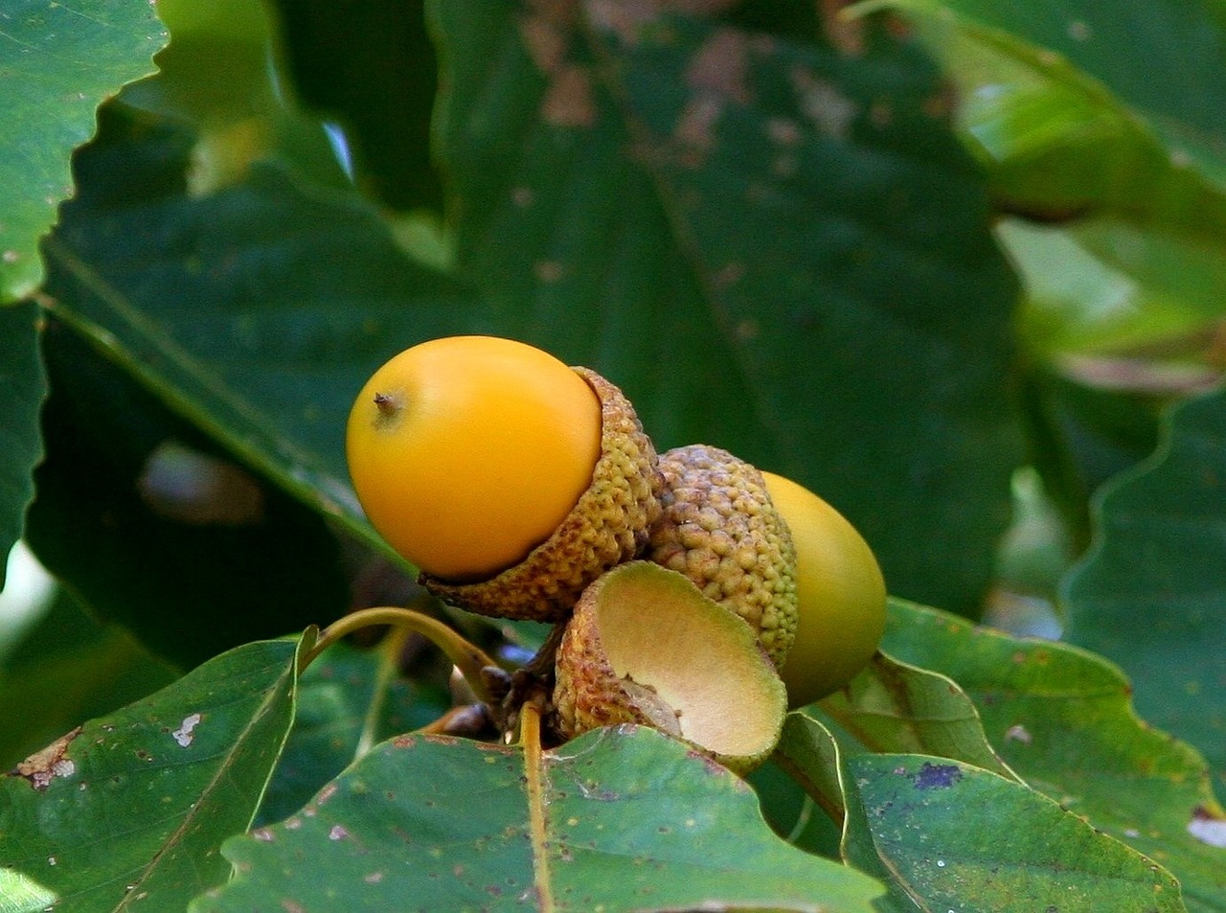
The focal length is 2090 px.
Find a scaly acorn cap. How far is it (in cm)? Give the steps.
Position in the image: (582, 530)
Endpoints: (504, 615), (648, 439)
Apparent span = √((648 − 504)² + (615 − 439)²) = 227 px
Physical span ≈ 1.9 cm
Distance from the camera = focal length × physical span ÷ apparent span = 2090 × 1.9 ÷ 227 = 17.5 cm
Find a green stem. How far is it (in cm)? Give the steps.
Position in the image: (419, 626)
Endpoints: (329, 626), (491, 659)
Apparent span = √((491 − 329)² + (659 − 626)²) = 165 px
Physical span ≈ 1.4 cm
Distance from the camera = focal length × physical span ÷ apparent span = 2090 × 1.4 ÷ 165 = 17.7 cm
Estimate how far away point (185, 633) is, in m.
0.241
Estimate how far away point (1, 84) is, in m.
0.175
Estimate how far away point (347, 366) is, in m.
0.247
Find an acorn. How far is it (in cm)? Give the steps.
Position in the image: (502, 473)
Endpoints: (357, 398), (644, 547)
Apparent span = √((644 − 357)² + (547 − 398)²) = 323 px
Physical span ≈ 2.6 cm
Distance from the camera = focal length × physical span ÷ apparent span = 2090 × 2.6 ÷ 323 = 16.8 cm
